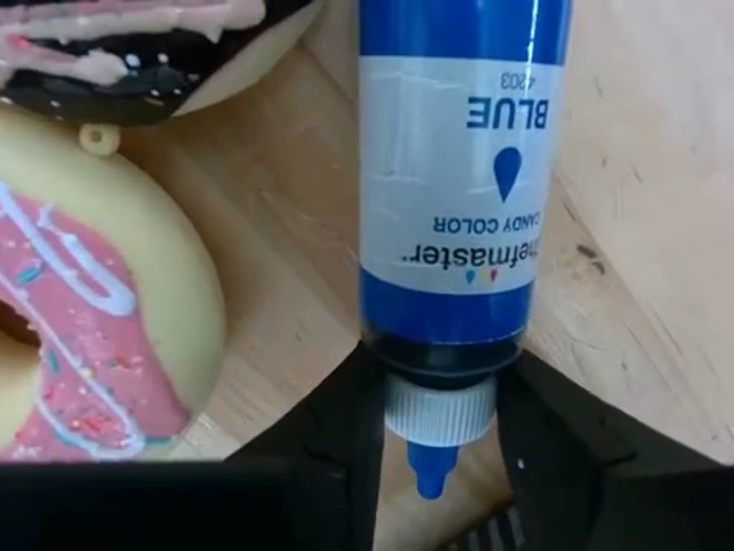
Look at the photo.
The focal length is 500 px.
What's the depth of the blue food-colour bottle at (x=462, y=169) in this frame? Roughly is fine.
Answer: about 3 inches
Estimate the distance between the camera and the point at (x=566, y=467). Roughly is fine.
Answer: about 3 inches
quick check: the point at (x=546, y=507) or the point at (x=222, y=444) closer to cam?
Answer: the point at (x=546, y=507)
